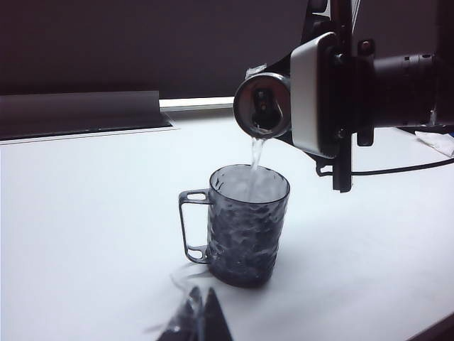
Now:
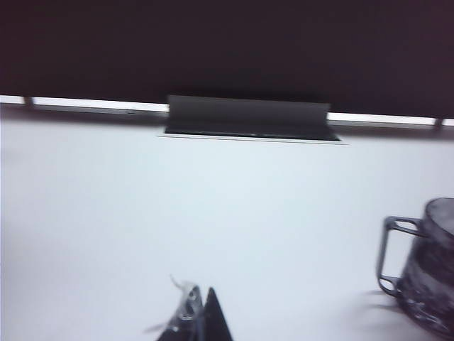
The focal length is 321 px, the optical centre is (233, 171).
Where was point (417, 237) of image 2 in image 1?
[208, 205]
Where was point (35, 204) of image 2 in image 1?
out of view
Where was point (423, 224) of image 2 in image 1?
[210, 193]
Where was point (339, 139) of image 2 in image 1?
[171, 125]
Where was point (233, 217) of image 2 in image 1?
[43, 225]
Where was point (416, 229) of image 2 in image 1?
[204, 198]
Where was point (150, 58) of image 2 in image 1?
out of view
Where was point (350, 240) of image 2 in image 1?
[172, 220]
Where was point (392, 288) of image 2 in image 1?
[201, 255]
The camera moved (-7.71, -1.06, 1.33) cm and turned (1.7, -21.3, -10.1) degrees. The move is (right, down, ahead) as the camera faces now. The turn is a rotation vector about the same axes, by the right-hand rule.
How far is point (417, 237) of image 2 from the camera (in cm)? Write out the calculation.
Same point in image 1: (208, 205)
Lens distortion: small
Corrected for the turn = (208, 205) rotated by (-1.7, 21.3, 10.1) degrees = (323, 222)
Parallax in x = 323 - 417 = -94 px
Pixels from centre = 323 - 233 = 90 px
Depth = (focal length * move right - pixels from centre * move ahead) / parallax = (321 * (-7.71) - 90 * 1.33) / (-94) = (-2474.91 - 119.7) / (-94) = -2594.61 / (-94) = 27.6 cm
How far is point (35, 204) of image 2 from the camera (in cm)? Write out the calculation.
Same point in image 1: out of view, so can't triangulate
Estimated depth: about 39.9 cm
